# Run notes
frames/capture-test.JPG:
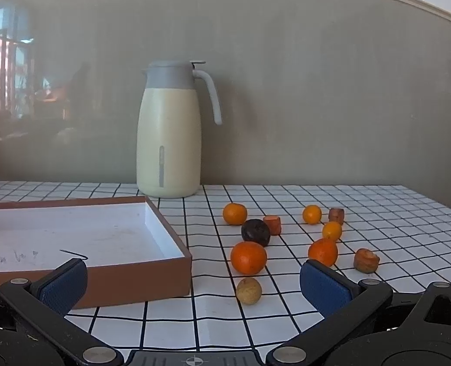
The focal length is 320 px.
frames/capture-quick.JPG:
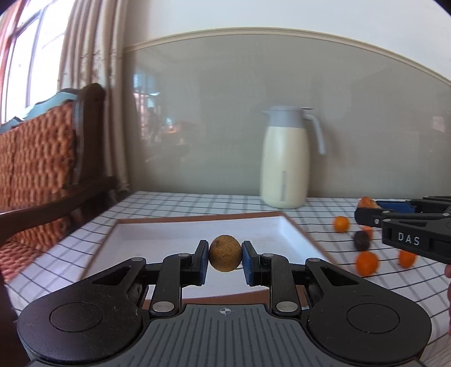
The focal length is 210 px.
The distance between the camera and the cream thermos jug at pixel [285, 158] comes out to 51.7 cm.
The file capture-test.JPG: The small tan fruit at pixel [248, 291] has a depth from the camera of 30.9 cm.
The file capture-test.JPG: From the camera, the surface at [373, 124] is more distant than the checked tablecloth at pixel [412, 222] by 25.9 cm.
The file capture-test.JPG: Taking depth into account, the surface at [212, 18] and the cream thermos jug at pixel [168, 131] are 31.4 cm apart.
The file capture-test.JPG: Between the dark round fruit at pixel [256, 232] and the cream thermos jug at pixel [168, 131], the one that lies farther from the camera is the cream thermos jug.
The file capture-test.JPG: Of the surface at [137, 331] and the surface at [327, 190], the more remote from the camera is the surface at [327, 190].
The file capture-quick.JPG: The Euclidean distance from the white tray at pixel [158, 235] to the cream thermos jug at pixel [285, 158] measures 35.2 cm.
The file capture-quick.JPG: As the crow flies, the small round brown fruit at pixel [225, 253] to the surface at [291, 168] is 44.3 cm.
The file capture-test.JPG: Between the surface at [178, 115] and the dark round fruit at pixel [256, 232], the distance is 28.7 cm.
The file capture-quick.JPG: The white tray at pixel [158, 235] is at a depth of 38.7 cm.
